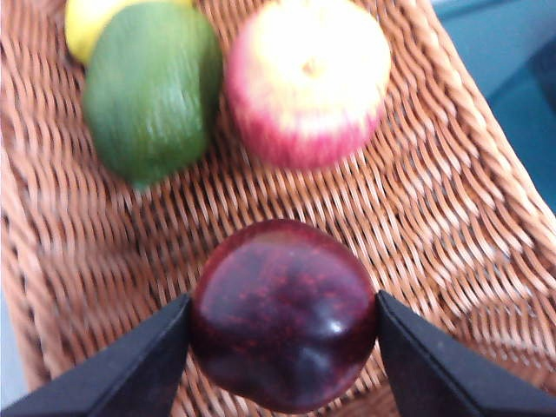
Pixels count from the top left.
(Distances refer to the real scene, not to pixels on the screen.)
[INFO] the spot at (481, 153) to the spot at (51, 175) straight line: 0.18 m
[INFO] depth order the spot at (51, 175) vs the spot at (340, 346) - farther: the spot at (51, 175)
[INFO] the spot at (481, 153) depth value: 0.16 m
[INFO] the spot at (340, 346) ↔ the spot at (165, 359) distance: 0.04 m
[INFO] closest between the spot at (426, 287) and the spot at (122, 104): the spot at (122, 104)
